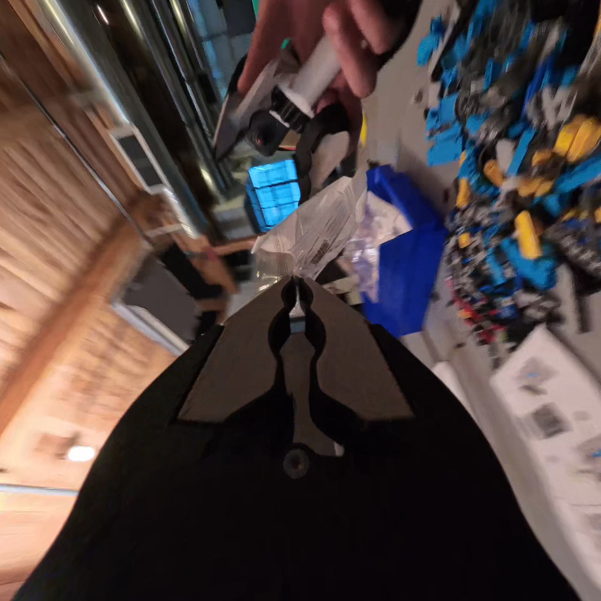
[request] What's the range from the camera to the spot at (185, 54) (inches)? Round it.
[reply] 179 inches
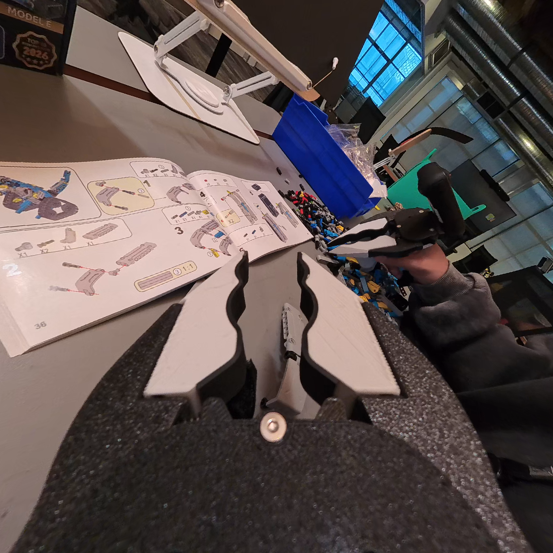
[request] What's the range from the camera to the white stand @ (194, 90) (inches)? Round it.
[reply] 16 inches
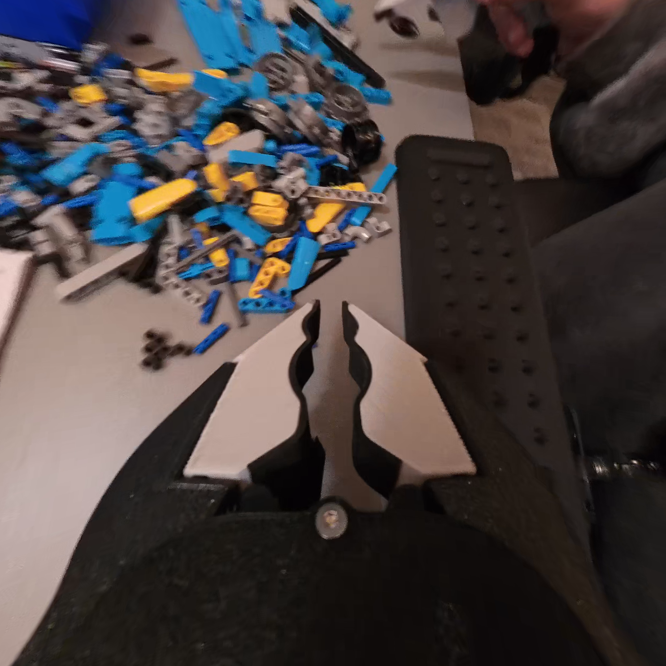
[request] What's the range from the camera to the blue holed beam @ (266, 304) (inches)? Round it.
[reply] 7 inches
